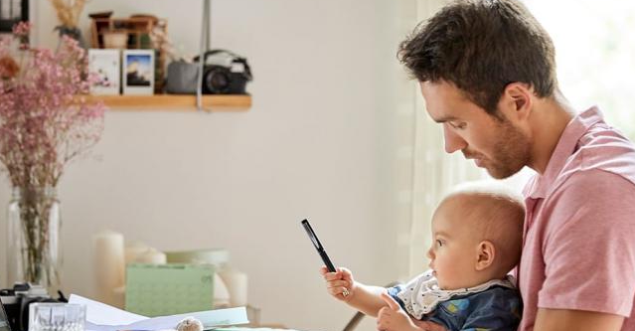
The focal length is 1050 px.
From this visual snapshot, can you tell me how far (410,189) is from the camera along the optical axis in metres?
3.67

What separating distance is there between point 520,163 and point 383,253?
1844 millimetres

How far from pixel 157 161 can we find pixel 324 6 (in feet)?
2.63

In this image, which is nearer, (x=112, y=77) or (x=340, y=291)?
(x=340, y=291)

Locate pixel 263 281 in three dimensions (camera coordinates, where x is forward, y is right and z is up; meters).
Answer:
(3.69, -0.19, -0.41)

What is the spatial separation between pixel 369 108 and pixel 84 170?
101 cm

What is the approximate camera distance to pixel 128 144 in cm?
362

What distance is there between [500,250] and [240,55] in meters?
1.90

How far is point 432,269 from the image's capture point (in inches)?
80.7

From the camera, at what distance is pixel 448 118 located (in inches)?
76.8

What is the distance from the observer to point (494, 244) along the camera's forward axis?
6.45ft

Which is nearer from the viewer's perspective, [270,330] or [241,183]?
[270,330]

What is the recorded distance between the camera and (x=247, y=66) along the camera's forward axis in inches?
142

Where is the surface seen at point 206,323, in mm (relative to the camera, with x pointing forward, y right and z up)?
(2050, -217, -309)

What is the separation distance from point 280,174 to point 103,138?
0.62 metres

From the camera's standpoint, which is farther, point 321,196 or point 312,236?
point 321,196

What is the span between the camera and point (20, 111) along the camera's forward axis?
3.16 metres

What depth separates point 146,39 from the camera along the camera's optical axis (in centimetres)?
354

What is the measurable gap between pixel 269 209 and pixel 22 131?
0.93 metres

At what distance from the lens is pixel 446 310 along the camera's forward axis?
1964mm

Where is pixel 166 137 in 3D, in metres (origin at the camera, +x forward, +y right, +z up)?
(3.64, -0.52, 0.10)
